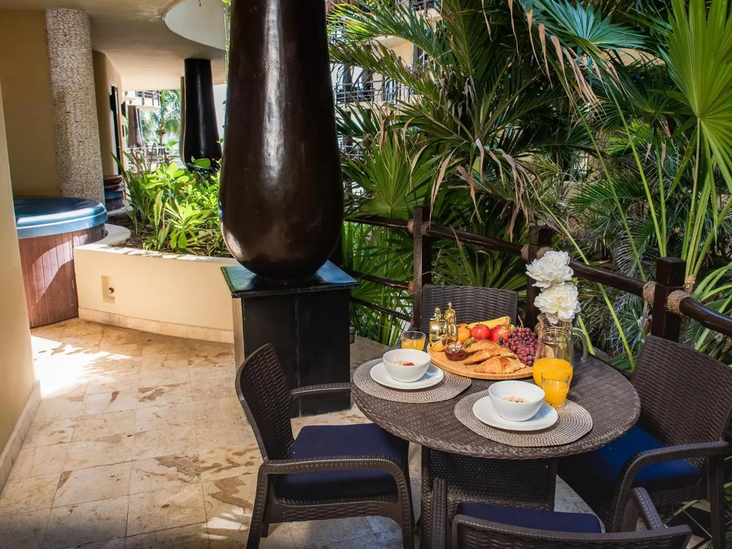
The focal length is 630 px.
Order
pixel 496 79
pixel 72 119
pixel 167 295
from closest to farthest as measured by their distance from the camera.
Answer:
1. pixel 496 79
2. pixel 167 295
3. pixel 72 119

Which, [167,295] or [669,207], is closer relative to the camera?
[669,207]

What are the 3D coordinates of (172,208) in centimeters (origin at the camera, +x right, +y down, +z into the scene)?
(-161, -55, 532)

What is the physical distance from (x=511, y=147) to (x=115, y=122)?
1066 centimetres

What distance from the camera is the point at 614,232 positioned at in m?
4.44

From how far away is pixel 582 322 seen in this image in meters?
2.45

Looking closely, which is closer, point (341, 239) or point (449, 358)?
point (449, 358)

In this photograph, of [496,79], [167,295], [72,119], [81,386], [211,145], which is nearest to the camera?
[496,79]

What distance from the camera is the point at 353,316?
4574 mm

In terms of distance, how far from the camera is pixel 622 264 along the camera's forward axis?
4.24m

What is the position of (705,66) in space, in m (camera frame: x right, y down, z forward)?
(1.13, -0.69, 2.07)

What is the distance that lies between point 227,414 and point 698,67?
272cm

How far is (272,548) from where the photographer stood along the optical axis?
229 cm

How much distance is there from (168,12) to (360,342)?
17.0ft

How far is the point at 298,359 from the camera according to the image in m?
3.30

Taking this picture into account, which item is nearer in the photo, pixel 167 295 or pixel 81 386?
pixel 81 386

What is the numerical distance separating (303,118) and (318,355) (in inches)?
47.8

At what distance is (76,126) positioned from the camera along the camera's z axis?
693 cm

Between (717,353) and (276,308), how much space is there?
2.06m

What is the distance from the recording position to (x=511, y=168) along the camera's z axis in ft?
9.77

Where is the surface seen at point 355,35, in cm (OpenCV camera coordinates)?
(-6, -144, 381)

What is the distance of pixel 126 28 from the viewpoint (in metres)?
8.29

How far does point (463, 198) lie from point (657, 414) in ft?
6.26
